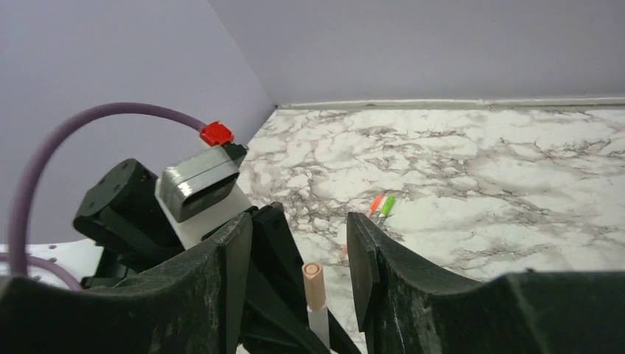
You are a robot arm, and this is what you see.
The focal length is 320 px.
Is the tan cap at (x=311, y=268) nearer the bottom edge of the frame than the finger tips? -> Yes.
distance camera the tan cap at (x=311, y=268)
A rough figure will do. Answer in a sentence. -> From the viewpoint of this photo, the tan cap at (x=311, y=268) is 19 cm away.
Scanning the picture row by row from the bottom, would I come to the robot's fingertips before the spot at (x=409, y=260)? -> No.
